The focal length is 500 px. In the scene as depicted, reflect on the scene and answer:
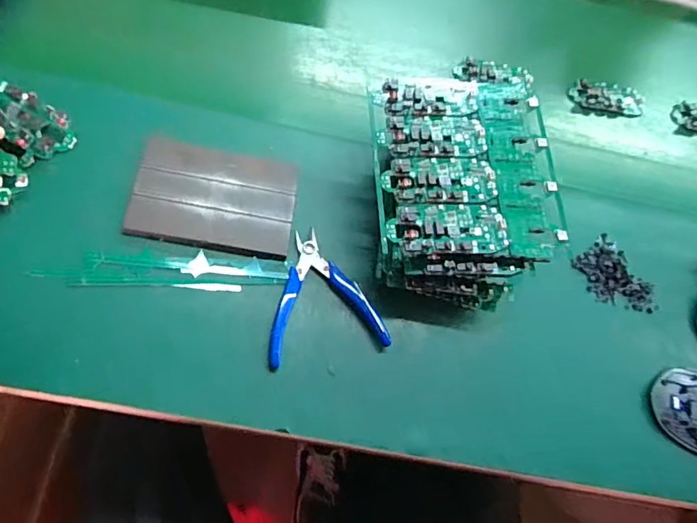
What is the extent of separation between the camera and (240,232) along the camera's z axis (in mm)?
457

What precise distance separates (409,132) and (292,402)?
10.19 inches

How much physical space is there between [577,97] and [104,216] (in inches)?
23.16

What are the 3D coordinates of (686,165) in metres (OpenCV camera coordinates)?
(0.417, -0.120, 0.666)

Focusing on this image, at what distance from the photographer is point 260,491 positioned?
99.2 centimetres

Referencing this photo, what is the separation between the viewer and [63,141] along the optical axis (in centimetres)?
45.2

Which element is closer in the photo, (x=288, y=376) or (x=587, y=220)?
(x=288, y=376)

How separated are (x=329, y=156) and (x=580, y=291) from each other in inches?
11.41

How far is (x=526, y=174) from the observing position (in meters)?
0.464

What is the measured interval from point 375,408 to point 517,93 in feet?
1.098

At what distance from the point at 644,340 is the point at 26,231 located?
597mm

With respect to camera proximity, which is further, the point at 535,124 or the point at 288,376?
the point at 535,124

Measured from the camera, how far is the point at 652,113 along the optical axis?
0.690m

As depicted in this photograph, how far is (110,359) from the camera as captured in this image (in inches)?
15.68

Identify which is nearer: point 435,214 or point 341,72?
point 435,214

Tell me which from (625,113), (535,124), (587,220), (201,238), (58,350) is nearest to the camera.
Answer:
(58,350)

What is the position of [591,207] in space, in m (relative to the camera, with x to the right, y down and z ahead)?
(0.265, -0.060, 0.580)

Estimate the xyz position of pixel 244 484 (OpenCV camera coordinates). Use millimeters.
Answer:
(-209, 439, 984)

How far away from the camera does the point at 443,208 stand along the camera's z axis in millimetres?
429

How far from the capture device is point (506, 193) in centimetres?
45.3

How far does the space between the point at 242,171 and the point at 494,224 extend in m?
0.234

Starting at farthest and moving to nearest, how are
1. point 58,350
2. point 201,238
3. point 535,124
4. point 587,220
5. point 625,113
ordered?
1. point 625,113
2. point 587,220
3. point 535,124
4. point 201,238
5. point 58,350

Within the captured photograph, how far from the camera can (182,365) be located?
1.337 feet
